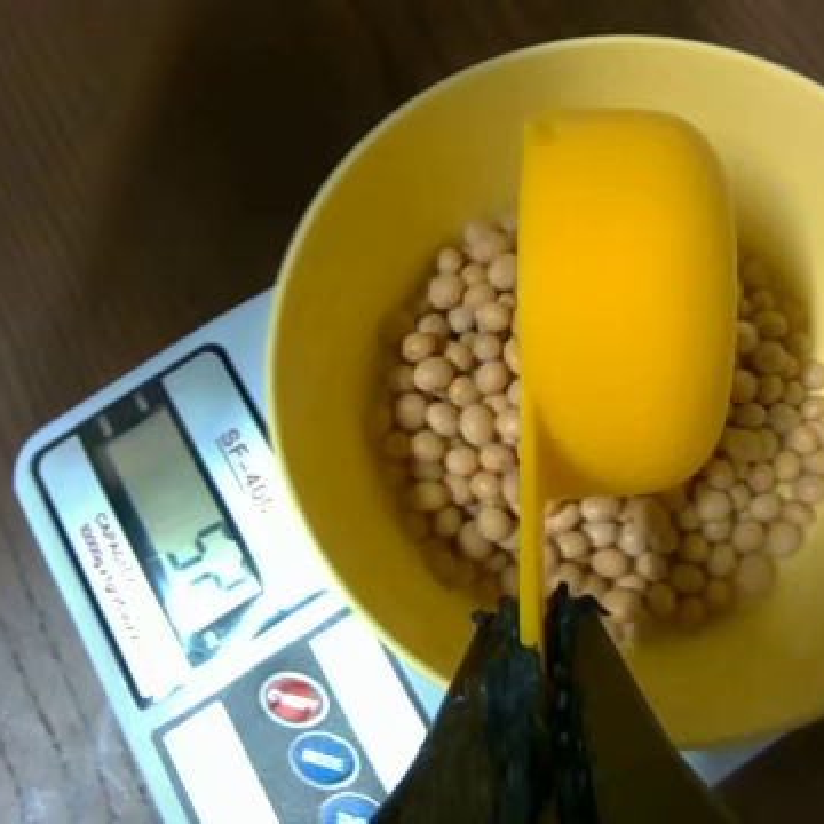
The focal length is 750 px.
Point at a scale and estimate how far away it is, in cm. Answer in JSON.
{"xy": [273, 710], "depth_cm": 16.4}
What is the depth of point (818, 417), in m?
0.151
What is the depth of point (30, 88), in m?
0.230
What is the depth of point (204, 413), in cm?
18.0
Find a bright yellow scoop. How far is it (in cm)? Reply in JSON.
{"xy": [628, 248], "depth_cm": 9.9}
